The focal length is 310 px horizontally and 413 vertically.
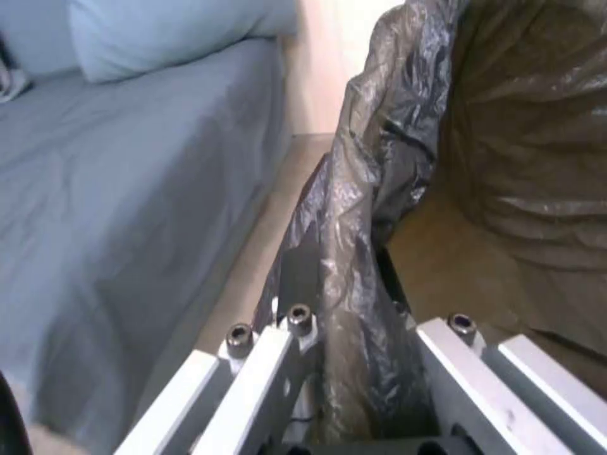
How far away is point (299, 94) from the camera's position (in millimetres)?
989

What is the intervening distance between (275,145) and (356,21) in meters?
0.327

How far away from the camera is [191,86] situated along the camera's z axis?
0.695 metres

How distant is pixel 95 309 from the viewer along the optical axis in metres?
0.396

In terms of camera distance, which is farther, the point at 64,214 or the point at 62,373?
the point at 64,214

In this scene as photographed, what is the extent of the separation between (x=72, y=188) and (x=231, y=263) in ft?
1.024

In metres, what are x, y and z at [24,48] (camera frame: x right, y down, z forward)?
(-0.932, -0.458, 1.035)

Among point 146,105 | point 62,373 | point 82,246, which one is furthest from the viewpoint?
point 146,105

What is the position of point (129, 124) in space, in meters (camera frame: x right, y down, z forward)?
(-0.360, -0.165, 0.645)

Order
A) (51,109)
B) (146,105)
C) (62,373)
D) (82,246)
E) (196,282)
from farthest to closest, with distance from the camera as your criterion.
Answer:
(51,109), (146,105), (196,282), (82,246), (62,373)

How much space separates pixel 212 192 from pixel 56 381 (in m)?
0.323

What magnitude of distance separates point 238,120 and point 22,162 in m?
0.466

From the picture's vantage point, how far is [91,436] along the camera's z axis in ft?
1.269

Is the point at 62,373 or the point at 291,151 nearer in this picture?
the point at 62,373

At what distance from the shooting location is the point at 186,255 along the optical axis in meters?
0.538

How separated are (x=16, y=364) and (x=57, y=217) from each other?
20.1 centimetres

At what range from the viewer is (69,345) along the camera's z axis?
0.371 m

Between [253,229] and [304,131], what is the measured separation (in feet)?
1.176

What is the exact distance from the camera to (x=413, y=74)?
0.431 feet

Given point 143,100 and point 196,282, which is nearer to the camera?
point 196,282

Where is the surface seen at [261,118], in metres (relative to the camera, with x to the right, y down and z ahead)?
(-0.101, -0.205, 0.760)

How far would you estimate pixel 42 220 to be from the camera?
1.614ft

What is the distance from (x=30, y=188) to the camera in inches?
22.68
